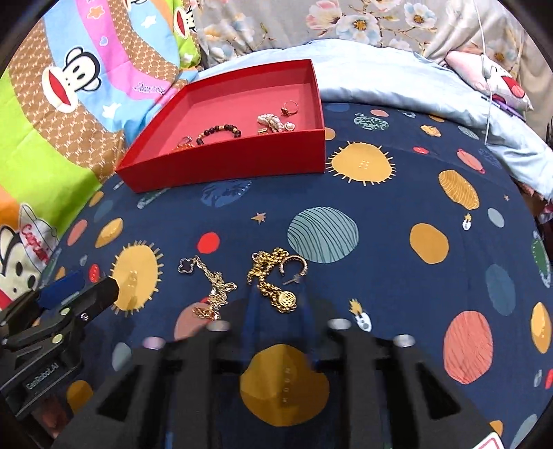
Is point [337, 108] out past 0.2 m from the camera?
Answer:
Yes
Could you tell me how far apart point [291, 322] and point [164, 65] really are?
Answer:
0.817 m
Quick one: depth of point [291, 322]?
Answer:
0.115 m
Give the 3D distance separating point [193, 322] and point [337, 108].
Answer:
0.345 m
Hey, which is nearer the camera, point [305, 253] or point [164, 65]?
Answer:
Point [305, 253]
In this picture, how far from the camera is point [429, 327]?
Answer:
0.093 m
